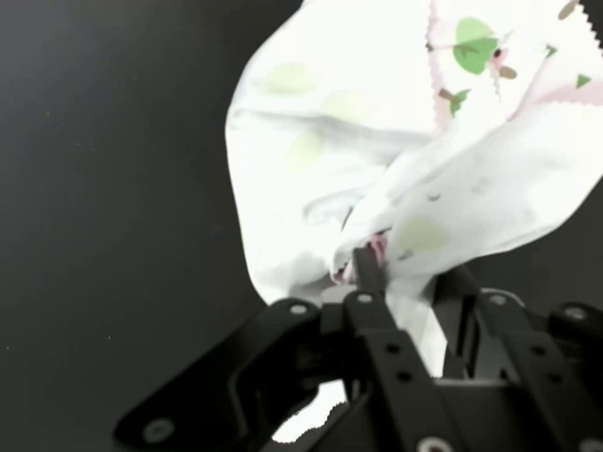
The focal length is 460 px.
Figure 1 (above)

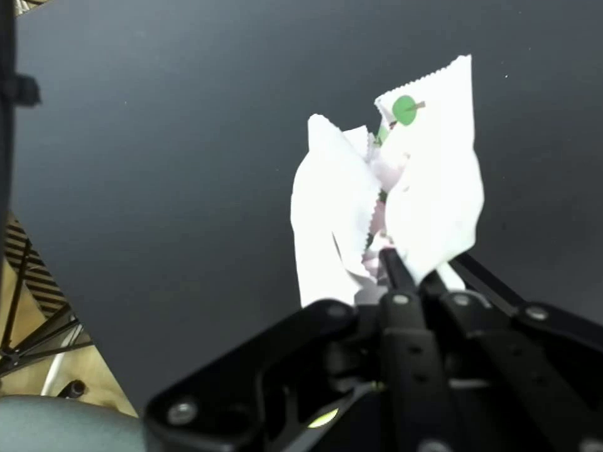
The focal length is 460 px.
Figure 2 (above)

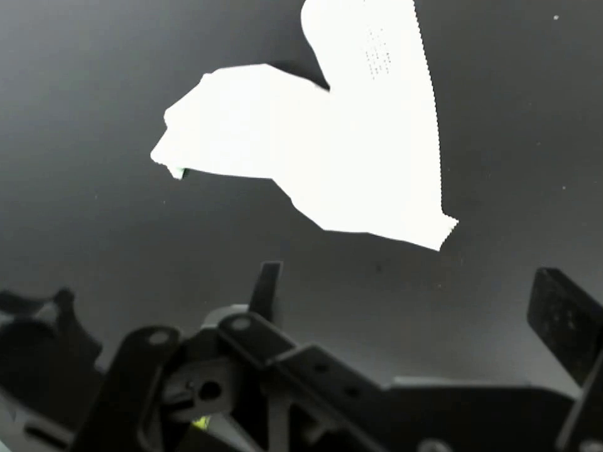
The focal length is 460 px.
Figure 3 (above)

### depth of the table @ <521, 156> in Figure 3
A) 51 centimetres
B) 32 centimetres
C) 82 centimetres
B

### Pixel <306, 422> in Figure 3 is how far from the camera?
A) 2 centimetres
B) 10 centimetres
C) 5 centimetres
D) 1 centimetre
B

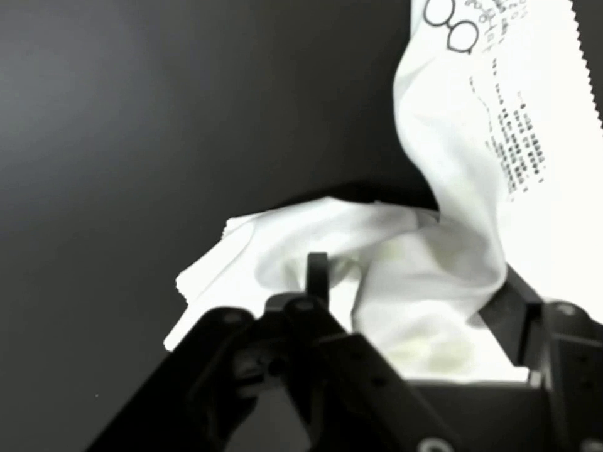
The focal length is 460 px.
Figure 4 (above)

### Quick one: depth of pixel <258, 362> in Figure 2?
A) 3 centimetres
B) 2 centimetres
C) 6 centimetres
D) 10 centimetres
D

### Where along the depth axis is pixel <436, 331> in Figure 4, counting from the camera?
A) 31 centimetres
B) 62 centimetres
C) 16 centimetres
C

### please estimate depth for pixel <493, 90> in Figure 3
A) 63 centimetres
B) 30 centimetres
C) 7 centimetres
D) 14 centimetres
B

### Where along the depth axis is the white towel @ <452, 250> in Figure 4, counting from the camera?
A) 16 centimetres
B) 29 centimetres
A

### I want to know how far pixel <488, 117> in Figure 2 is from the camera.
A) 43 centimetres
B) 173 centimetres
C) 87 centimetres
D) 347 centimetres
A

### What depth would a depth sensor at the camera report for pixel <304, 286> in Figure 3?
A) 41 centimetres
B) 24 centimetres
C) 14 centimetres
A

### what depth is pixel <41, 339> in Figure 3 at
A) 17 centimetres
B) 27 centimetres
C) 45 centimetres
A

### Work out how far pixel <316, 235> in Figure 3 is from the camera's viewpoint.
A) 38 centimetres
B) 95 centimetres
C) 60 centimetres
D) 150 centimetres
A

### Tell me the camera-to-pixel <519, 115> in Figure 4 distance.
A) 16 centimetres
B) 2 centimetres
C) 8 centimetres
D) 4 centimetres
A

